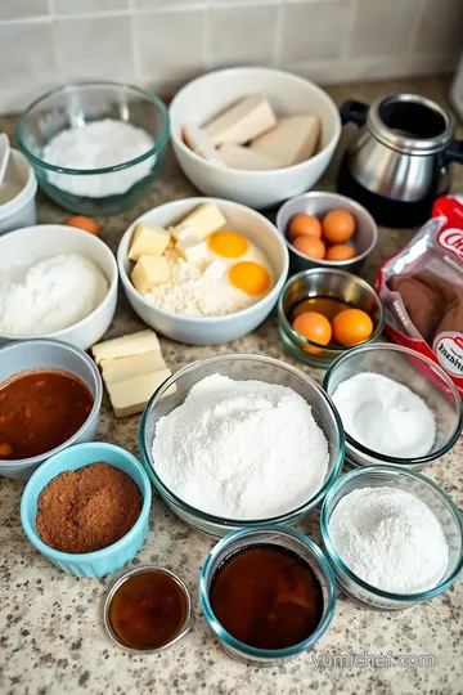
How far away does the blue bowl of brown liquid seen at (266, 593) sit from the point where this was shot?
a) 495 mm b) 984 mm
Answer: b
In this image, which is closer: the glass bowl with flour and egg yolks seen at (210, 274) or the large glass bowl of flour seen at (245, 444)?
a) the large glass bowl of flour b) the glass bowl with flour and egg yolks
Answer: a
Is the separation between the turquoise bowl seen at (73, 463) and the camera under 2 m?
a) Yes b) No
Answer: a
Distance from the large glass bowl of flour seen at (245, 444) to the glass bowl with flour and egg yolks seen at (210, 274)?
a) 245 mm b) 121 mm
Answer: a
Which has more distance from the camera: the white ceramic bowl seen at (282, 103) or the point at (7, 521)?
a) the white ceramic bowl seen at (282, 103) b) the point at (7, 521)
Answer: a
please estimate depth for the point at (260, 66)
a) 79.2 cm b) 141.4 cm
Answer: b
